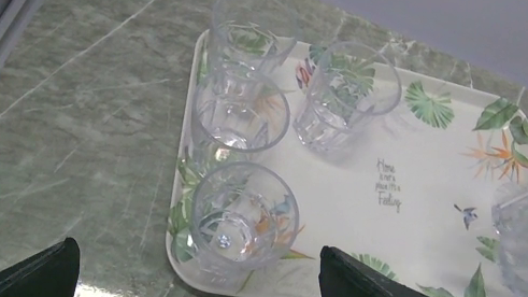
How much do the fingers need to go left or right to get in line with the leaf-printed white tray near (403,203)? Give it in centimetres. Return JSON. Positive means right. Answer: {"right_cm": 21.1}
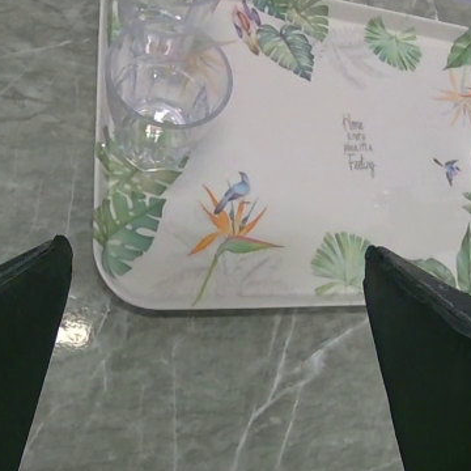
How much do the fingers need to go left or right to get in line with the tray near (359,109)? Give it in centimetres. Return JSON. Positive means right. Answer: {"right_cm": 12.0}
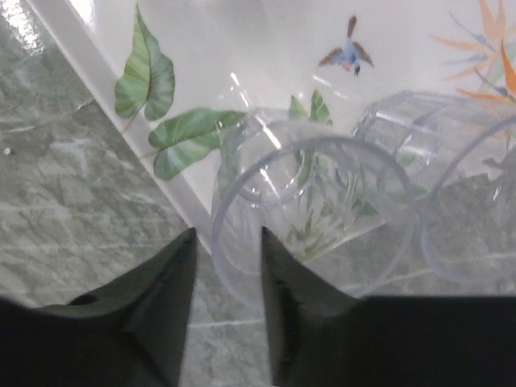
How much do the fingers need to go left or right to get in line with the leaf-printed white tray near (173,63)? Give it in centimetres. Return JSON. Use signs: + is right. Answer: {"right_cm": -3.1}
